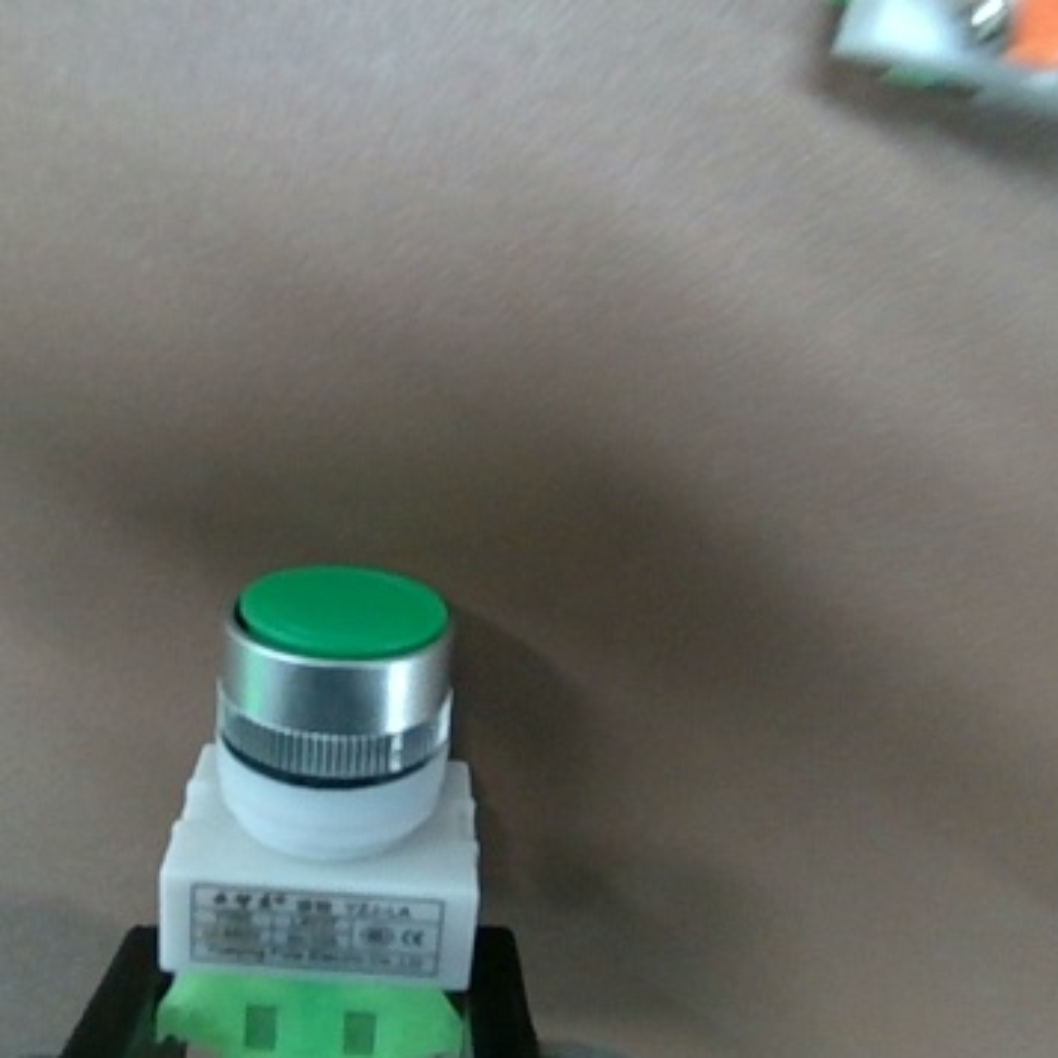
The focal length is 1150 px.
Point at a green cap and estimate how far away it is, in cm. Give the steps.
Position in the image: (342, 614)
Opposite edges: (241, 613), (448, 613)
Span in the image = 448 - 241 = 207 px
True span ≈ 2.3 cm
Depth = focal length × true span / span in the image = 1150 × 2.3 / 207 = 12.8 cm
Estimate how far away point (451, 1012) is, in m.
0.132
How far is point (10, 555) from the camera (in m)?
0.150
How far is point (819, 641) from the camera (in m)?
0.153
